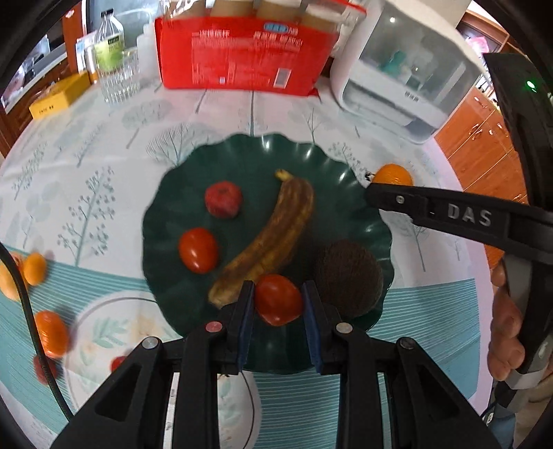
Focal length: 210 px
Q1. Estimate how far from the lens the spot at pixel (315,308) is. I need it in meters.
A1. Maybe 0.090m.

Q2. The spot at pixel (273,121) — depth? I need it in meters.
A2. Roughly 0.286m.

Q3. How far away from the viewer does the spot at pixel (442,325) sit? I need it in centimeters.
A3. Approximately 20.8cm.

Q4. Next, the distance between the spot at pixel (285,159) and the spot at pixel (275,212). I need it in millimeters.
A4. Close to 89mm.

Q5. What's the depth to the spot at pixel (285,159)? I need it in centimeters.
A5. It's roughly 23.5cm from the lens.

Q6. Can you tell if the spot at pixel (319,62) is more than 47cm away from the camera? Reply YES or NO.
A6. NO

